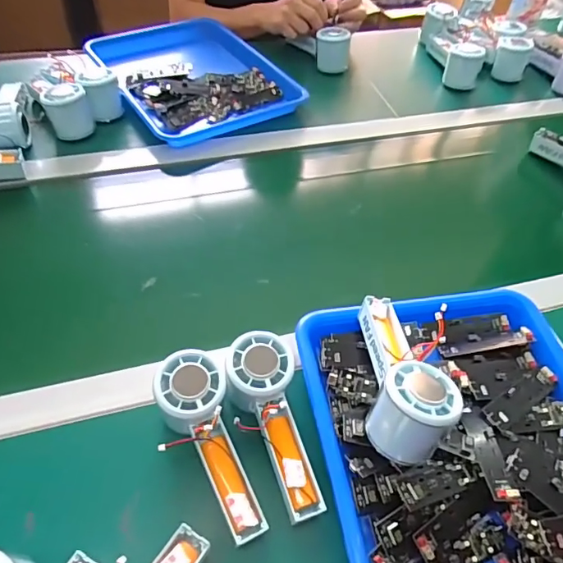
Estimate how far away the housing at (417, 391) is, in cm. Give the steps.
Opposite edges: (388, 299), (397, 464)
Physical size ≈ 13.9 cm
Size in the image = √((397 - 388)² + (464 - 299)²) = 165 px
Focal length ≈ 480 px
Depth = focal length · physical size / size in the image = 480 · 13.9 / 165 = 40.4 cm
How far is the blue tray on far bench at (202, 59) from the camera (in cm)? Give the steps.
Opposite edges: (85, 45), (307, 99)
Physical size ≈ 37.8 cm
Size in the image = √((307 - 85)² + (99 - 45)²) = 228 px
Depth = focal length · physical size / size in the image = 480 · 37.8 / 228 = 79.6 cm
